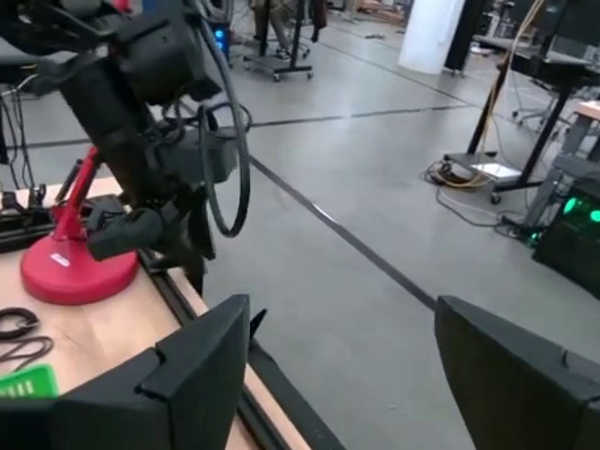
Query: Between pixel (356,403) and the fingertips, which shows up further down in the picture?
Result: Pixel (356,403)
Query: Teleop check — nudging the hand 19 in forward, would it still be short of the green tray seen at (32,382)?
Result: No
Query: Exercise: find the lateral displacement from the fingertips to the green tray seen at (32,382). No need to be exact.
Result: Left by 0.27 m
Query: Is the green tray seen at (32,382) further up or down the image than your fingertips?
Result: Down
